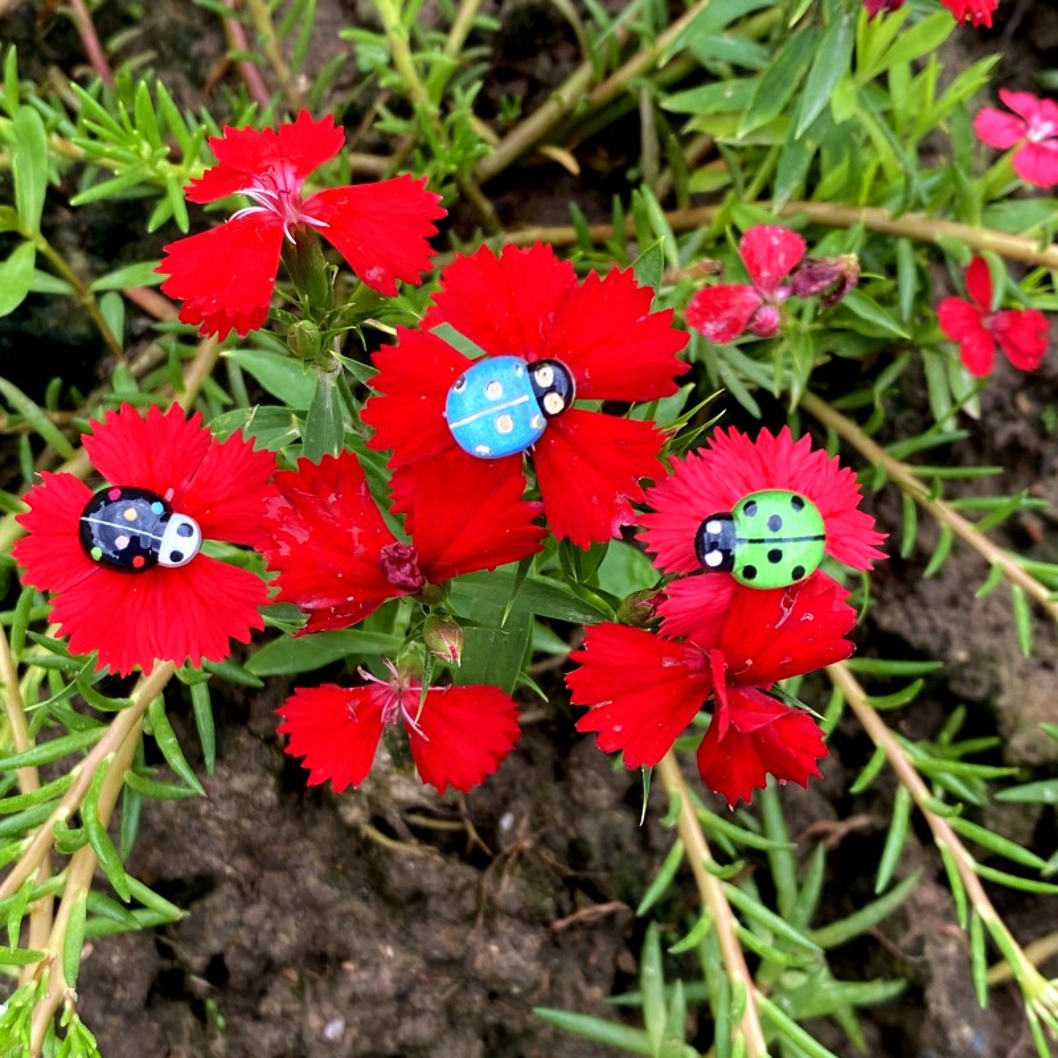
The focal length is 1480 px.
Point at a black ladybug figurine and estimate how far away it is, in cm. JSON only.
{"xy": [136, 530], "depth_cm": 18.0}
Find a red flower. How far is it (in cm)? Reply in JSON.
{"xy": [536, 418], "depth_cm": 17.1}
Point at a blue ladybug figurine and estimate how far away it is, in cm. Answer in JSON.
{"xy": [505, 404], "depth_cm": 16.8}
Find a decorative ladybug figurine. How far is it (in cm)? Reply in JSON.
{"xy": [763, 540], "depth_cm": 17.6}
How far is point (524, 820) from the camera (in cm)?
26.9
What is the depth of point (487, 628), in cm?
20.6
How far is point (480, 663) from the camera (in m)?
0.208
